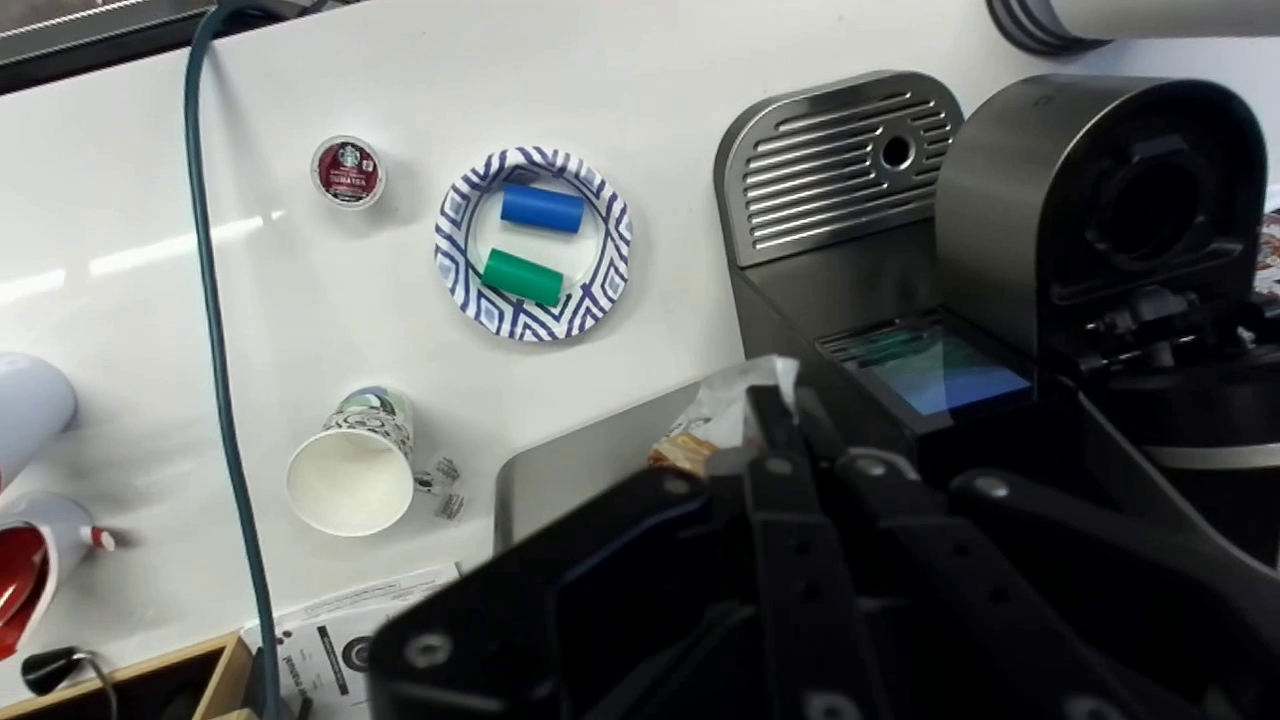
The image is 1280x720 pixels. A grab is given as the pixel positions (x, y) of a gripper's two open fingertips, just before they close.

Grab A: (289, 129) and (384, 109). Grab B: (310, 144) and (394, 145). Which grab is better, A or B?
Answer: B

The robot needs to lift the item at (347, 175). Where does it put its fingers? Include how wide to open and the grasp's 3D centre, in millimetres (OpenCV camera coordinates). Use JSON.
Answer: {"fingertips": [[322, 125], [386, 208]], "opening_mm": 70, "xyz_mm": [-212, -143, 537]}

